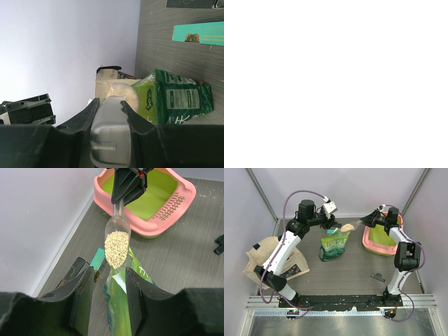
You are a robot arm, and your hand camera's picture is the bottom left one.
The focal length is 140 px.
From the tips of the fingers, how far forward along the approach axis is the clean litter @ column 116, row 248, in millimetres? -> Roughly 119 millimetres.
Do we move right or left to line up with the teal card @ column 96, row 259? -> It's left for the teal card @ column 96, row 259.
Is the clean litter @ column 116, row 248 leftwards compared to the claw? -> No
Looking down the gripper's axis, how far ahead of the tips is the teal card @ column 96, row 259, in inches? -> About 9 inches.
